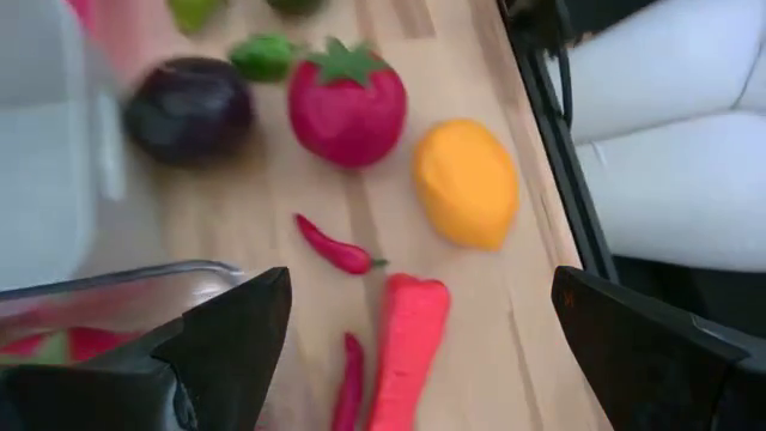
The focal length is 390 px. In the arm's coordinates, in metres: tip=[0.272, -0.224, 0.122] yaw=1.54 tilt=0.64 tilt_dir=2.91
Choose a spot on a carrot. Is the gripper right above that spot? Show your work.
Carrot: pixel (415, 311)
Going straight down, the gripper lands at: (373, 309)
Offset right in the picture ~ 0.019 m
Offset up in the picture ~ -0.002 m
Picture right, in the arm's axes = (cos(yaw), sin(yaw)) = (cos(1.54), sin(1.54)) = (0.031, 1.000)
Picture up, in the arm's axes = (-sin(yaw), cos(yaw)) = (-1.000, 0.031)
Move = offset right * picture right + offset up * picture up = 0.019 * (0.031, 1.000) + (-0.002) * (-1.000, 0.031) = (0.003, 0.019) m
New position = tip + move = (0.272, -0.224) + (0.003, 0.019) = (0.275, -0.205) m
Distance to move = sqrt(0.003**2 + 0.019**2) = 0.019 m
Lined up (within 0.02 m)? 0.019 < 0.02, so yes
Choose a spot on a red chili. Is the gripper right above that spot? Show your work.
Red chili: pixel (347, 256)
Going straight down, the gripper lands at: (373, 309)
Offset right in the picture ~ -0.017 m
Offset up in the picture ~ 0.029 m
Picture right, in the arm's axes = (cos(yaw), sin(yaw)) = (cos(1.54), sin(1.54)) = (0.031, 1.000)
Picture up, in the arm's axes = (-sin(yaw), cos(yaw)) = (-1.000, 0.031)
Move = offset right * picture right + offset up * picture up = -0.017 * (0.031, 1.000) + 0.029 * (-1.000, 0.031) = (-0.030, -0.016) m
New position = tip + move = (0.272, -0.224) + (-0.030, -0.016) = (0.242, -0.240) m
Distance to move = sqrt((-0.030)**2 + (-0.016)**2) = 0.034 m
Lined up (within 0.02 m)? 0.034 >= 0.02, so no
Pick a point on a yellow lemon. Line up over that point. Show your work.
Yellow lemon: pixel (463, 171)
Going straight down, the gripper lands at: (373, 309)
Offset right in the picture ~ 0.042 m
Offset up in the picture ~ 0.068 m
Picture right, in the arm's axes = (cos(yaw), sin(yaw)) = (cos(1.54), sin(1.54)) = (0.031, 1.000)
Picture up, in the arm's axes = (-sin(yaw), cos(yaw)) = (-1.000, 0.031)
Move = offset right * picture right + offset up * picture up = 0.042 * (0.031, 1.000) + 0.068 * (-1.000, 0.031) = (-0.067, 0.044) m
New position = tip + move = (0.272, -0.224) + (-0.067, 0.044) = (0.205, -0.180) m
Distance to move = sqrt((-0.067)**2 + 0.044**2) = 0.080 m
Lined up already (within 0.02 m)? 0.080 >= 0.02, so no
